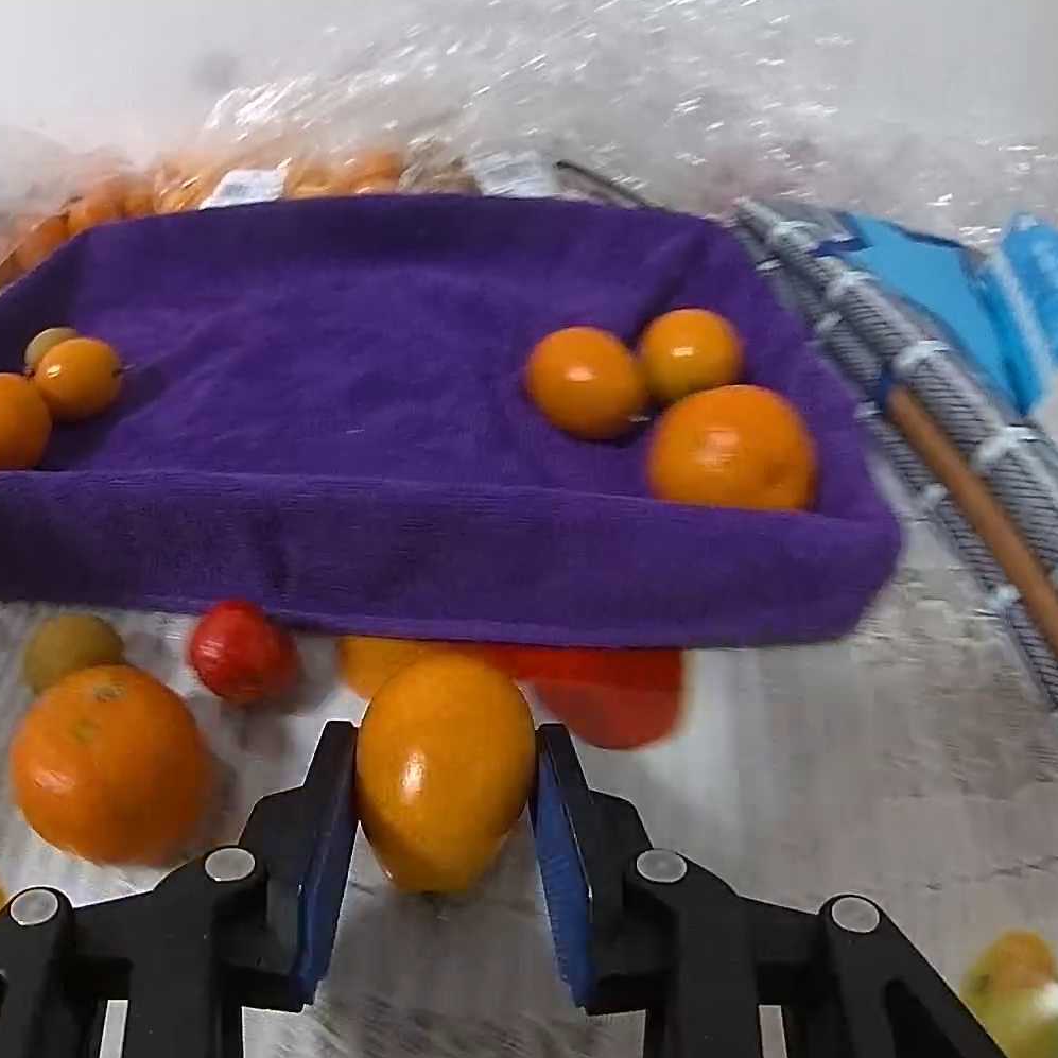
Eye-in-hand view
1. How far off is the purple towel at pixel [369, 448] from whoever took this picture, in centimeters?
19.1
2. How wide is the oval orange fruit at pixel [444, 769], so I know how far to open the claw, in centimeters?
2.9
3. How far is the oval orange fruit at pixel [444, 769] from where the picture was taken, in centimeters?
9.8
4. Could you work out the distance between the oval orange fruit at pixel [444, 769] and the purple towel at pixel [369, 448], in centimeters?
11.7
